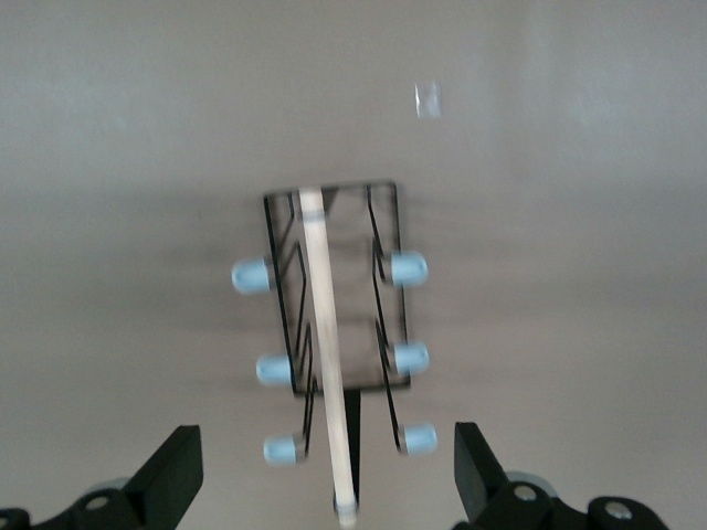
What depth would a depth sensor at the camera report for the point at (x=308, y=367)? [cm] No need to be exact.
48
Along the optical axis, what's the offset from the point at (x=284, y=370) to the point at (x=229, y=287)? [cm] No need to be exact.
14
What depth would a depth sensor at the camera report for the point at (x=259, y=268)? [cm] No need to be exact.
29
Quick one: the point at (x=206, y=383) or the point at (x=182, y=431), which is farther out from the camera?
point at (x=206, y=383)
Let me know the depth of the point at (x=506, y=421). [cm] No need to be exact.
50
